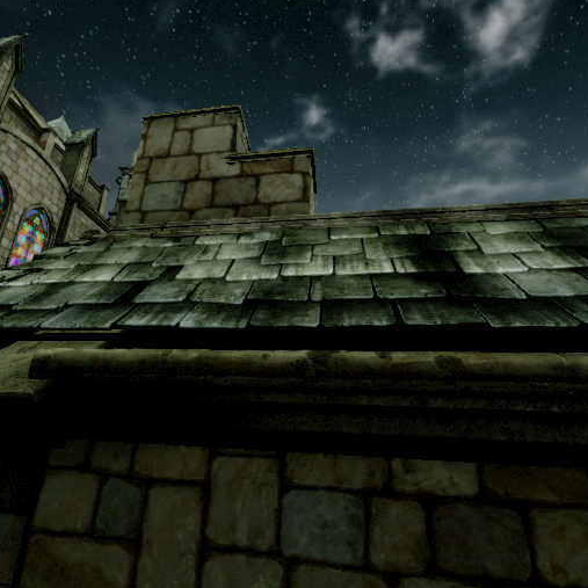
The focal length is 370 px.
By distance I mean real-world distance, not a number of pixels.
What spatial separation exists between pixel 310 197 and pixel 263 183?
0.57 metres

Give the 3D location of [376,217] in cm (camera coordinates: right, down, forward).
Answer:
(81, -77, 378)

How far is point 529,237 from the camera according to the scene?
3.10 metres

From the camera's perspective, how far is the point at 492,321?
6.70ft

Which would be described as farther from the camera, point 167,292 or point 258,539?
point 167,292

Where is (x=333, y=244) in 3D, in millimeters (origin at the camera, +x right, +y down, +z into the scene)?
(336, -441, 3298)

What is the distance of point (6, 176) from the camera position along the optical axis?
1668 centimetres

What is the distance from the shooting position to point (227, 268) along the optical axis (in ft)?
10.00

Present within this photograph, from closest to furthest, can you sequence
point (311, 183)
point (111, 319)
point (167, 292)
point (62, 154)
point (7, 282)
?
point (111, 319), point (167, 292), point (7, 282), point (311, 183), point (62, 154)

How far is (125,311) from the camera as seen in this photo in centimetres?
247

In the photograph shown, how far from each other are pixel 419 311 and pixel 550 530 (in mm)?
1110

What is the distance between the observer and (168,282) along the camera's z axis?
9.52 ft

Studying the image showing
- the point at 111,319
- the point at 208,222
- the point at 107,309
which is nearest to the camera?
the point at 111,319

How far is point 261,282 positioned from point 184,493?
4.88ft

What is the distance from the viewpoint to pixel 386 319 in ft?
7.01

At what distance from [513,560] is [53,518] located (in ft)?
6.91

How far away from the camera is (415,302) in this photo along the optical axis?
7.69 feet

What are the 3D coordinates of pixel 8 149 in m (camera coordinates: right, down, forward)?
(-13.74, -6.98, 16.90)

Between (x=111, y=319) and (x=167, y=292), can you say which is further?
(x=167, y=292)

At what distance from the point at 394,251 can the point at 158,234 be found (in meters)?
2.35

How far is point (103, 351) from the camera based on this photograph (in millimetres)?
1826

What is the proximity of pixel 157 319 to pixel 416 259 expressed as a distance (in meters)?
1.97

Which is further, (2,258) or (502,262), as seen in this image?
(2,258)
